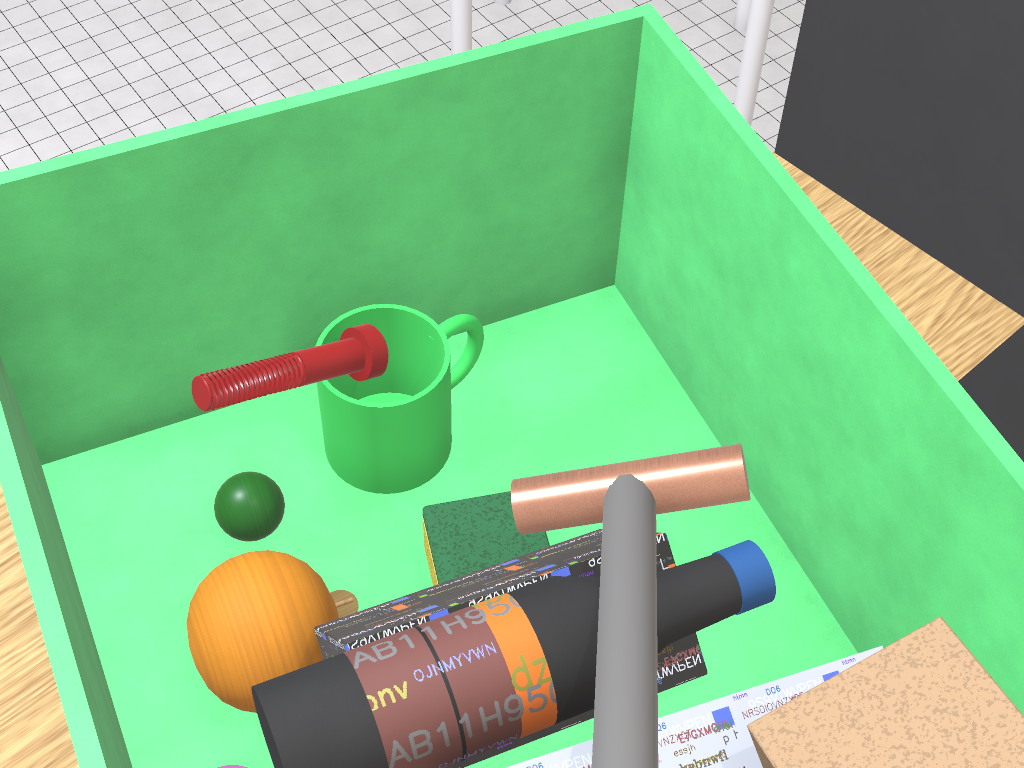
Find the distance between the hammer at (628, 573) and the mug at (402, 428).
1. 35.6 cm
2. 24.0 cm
2
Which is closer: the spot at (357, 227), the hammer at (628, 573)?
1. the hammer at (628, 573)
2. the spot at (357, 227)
1
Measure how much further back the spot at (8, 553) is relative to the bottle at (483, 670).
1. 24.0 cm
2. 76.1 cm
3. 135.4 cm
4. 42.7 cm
1
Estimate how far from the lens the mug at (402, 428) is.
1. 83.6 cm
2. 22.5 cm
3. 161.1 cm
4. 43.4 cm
1
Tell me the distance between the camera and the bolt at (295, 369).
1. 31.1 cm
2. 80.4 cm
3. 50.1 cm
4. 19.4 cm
2
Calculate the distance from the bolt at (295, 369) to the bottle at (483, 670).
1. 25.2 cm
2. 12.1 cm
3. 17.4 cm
1
